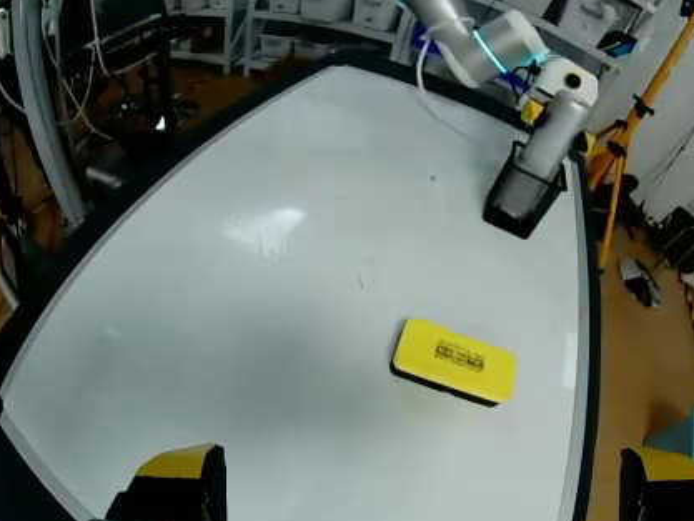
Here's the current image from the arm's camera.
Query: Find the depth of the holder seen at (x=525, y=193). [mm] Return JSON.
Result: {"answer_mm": 393}
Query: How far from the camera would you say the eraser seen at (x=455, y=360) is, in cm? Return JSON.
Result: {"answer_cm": 28}
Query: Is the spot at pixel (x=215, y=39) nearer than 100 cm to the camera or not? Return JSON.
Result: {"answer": false}
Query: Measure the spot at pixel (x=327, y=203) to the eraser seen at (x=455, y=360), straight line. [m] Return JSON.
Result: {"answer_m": 0.24}
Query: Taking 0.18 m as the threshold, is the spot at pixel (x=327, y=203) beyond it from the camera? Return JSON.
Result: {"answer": true}
